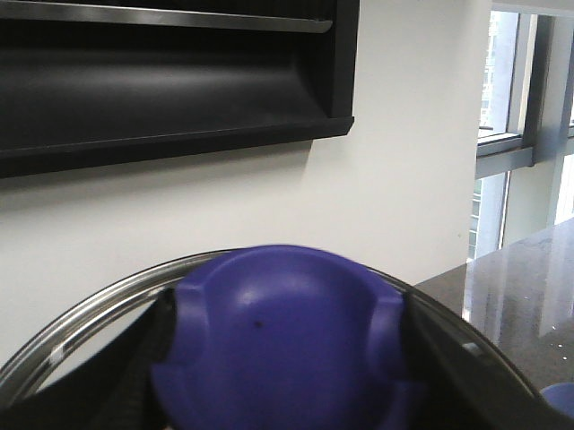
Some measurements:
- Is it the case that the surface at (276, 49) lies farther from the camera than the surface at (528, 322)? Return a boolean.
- False
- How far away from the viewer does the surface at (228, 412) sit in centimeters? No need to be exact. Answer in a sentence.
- The surface at (228, 412) sits about 9 cm away.
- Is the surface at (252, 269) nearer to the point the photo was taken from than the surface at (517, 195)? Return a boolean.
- True
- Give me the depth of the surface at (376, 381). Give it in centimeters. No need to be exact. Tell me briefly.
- About 9 cm from the camera.
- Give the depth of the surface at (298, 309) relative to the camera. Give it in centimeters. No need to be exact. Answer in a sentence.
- I'd estimate 11 cm.
